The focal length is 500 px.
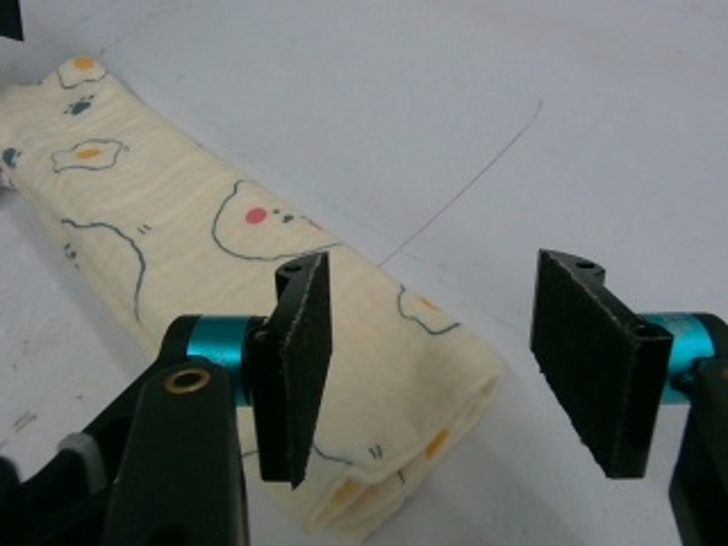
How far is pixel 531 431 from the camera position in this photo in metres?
0.137

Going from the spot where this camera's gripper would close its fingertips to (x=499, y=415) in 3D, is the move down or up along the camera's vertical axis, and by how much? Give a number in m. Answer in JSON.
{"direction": "down", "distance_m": 0.035}

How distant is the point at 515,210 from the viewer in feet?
0.590

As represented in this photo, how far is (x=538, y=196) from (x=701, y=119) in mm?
72

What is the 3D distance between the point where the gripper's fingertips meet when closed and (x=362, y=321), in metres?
0.037

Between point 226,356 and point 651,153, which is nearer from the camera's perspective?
point 226,356

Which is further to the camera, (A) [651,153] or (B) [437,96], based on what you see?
(B) [437,96]

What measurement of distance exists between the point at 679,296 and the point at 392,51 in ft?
0.598

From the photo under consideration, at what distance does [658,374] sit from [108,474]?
0.076 m

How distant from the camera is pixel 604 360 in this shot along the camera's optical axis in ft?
0.245

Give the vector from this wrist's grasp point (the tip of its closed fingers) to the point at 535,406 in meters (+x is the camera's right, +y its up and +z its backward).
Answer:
(0.036, -0.032, -0.028)

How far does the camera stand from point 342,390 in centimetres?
13.3

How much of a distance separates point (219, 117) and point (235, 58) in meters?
0.054

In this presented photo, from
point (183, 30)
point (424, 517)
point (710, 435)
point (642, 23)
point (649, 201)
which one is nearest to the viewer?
point (710, 435)

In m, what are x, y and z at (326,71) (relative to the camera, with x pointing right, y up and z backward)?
(-0.019, 0.105, -0.258)

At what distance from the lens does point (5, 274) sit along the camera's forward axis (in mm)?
225

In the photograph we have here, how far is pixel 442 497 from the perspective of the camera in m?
0.133

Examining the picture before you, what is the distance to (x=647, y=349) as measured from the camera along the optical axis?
0.067 metres

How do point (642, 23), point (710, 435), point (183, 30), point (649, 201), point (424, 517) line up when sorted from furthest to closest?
point (183, 30), point (642, 23), point (649, 201), point (424, 517), point (710, 435)

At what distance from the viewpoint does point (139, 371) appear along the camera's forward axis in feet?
0.585

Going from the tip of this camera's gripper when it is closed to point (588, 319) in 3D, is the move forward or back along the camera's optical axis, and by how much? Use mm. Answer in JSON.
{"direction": "back", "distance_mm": 33}

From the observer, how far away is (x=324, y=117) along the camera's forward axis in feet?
0.775

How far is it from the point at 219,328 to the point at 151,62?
28.6cm

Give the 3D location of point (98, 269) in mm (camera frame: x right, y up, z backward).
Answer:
(-93, 1, -177)

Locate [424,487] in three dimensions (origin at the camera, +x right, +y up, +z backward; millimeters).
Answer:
(17, -59, -135)

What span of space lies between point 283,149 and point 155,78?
12.0 centimetres

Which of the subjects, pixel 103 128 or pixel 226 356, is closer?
pixel 226 356
